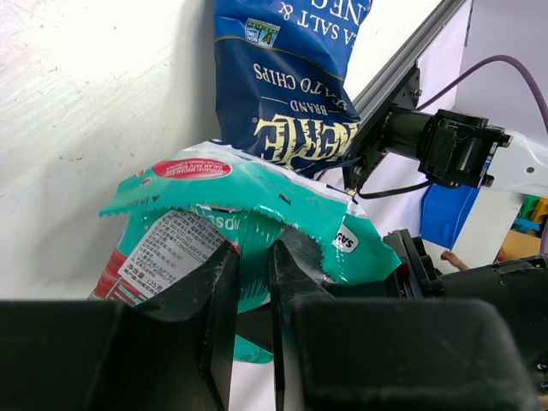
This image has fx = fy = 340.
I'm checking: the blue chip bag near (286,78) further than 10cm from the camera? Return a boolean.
true
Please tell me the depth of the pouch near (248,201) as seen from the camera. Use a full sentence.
The pouch near (248,201) lies at roughly 12.2cm from the camera.
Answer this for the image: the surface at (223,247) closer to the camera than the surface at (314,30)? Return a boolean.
true
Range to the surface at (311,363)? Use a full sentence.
Seen from the camera, the surface at (311,363) lies at a depth of 3.0cm.
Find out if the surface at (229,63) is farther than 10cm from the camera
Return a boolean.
true
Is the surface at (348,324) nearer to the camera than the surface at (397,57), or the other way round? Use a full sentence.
Of the surface at (397,57) and the surface at (348,324), the shallower in depth is the surface at (348,324).
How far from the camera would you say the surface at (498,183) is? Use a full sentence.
The distance between the lens and the surface at (498,183) is 36.9cm.
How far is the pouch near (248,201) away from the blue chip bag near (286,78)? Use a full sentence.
The Euclidean distance from the pouch near (248,201) to the blue chip bag near (286,78) measures 13.9cm.
